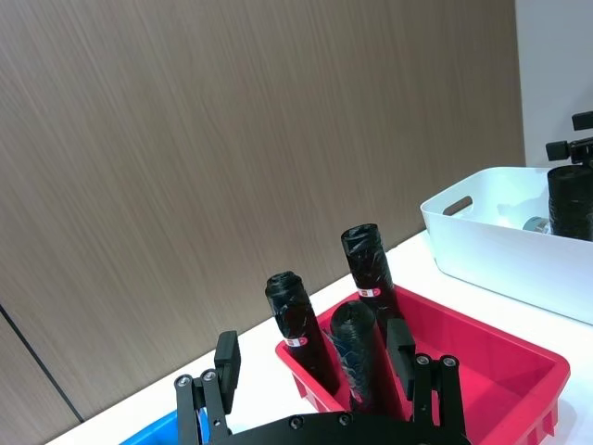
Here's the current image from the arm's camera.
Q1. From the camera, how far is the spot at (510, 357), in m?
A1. Around 0.346 meters.

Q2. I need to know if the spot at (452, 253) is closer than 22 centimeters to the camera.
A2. No

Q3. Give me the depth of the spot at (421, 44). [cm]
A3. I'd estimate 65.9 centimeters.

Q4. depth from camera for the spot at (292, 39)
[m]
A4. 0.551 meters or so.

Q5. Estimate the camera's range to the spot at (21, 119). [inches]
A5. 16.8 inches or so.

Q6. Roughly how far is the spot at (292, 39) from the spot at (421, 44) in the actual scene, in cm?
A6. I get 26.0 centimeters.

